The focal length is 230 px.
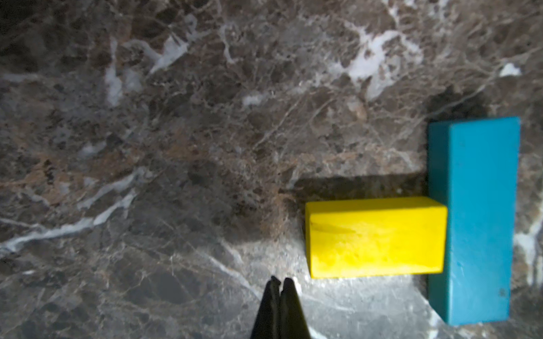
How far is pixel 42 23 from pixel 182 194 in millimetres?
93

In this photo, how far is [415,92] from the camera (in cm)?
10.2

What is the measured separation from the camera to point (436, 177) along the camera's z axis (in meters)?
0.103

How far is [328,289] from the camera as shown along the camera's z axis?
0.122 metres

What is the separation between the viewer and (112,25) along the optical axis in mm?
99

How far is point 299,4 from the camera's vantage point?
0.096 m

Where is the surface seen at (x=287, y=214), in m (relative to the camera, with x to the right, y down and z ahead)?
(0.008, 0.021, 0.114)

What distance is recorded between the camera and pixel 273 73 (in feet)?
0.334

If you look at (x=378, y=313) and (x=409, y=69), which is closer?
(x=409, y=69)

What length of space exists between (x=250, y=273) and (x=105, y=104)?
104mm

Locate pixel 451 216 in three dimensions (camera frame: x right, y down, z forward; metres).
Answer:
(0.079, 0.019, 0.098)

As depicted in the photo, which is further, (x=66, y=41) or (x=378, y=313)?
(x=378, y=313)

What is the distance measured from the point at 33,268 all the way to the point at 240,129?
0.128 metres

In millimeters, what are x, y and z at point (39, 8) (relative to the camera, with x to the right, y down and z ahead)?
(-101, -66, 98)

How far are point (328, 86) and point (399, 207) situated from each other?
0.060 m

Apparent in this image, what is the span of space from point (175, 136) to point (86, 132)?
4.2 cm

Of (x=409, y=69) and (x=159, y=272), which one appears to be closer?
(x=409, y=69)

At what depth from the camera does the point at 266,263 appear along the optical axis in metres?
0.120

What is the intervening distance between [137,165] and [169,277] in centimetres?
5.7

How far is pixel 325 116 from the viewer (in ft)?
0.344

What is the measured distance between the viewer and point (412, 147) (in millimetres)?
107
